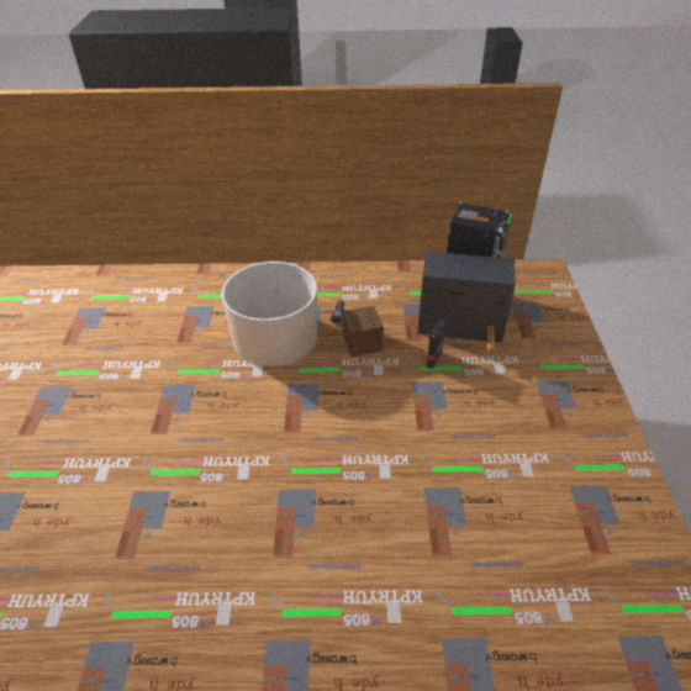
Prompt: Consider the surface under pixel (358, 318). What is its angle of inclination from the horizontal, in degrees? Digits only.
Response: 0

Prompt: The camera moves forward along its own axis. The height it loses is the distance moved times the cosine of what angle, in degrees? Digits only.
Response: 47

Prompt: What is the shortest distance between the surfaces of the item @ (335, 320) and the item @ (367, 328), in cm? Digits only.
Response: 3

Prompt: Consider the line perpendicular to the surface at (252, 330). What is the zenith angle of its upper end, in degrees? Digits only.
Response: 88

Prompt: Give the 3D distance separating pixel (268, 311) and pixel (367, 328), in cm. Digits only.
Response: 22

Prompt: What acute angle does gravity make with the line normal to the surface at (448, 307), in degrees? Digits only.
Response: 90

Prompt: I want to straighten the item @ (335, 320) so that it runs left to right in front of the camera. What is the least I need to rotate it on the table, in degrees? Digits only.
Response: 80

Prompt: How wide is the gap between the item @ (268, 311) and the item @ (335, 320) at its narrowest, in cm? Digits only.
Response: 3

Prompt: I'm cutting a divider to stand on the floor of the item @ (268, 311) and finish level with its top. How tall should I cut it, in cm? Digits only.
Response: 11

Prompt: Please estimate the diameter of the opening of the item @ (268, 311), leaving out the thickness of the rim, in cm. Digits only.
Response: 16

